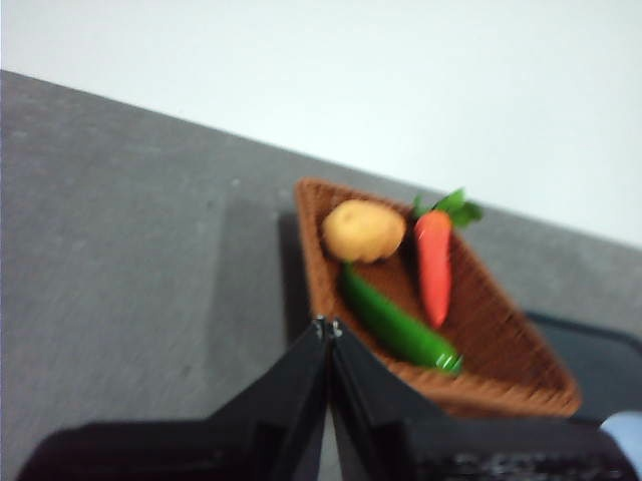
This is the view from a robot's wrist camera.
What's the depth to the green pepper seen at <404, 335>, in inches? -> Approximately 13.6 in.
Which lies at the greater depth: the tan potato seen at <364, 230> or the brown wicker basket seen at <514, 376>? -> It's the tan potato.
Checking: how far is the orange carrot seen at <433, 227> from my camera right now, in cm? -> Its depth is about 48.9 cm.
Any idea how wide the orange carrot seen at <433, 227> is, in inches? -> It's about 1.2 in across.
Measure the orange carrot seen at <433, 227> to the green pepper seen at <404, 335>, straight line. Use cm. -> Best guess: 17.5 cm.
